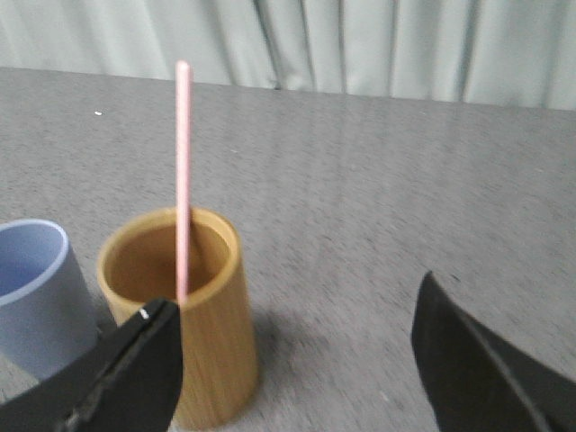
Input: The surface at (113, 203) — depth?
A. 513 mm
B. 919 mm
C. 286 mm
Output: A. 513 mm
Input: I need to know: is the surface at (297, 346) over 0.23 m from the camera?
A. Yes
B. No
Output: A. Yes
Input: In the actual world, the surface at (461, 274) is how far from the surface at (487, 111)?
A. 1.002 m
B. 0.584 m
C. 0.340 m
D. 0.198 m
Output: C. 0.340 m
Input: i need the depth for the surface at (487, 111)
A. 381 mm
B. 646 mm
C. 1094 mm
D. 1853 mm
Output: B. 646 mm
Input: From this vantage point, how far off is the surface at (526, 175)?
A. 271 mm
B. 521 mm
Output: B. 521 mm
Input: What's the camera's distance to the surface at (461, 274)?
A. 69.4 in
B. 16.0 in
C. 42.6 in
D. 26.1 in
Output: B. 16.0 in
